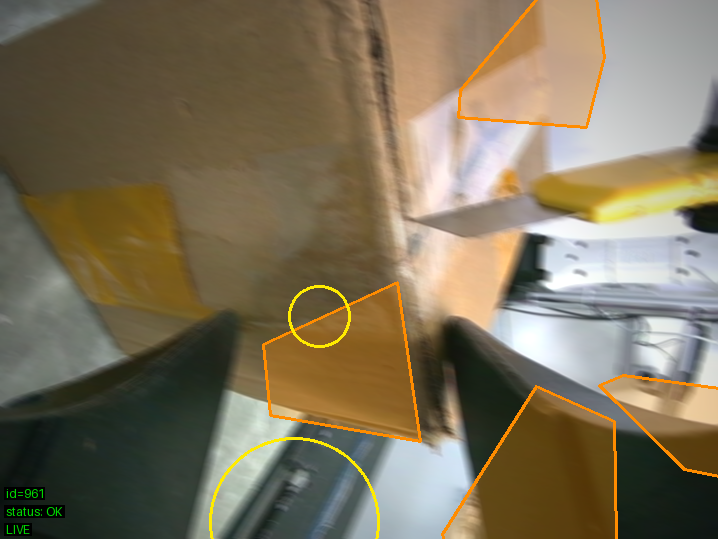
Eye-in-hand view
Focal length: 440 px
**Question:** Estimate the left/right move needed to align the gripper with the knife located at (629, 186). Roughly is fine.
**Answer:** From here, 7 centimeters to the right.

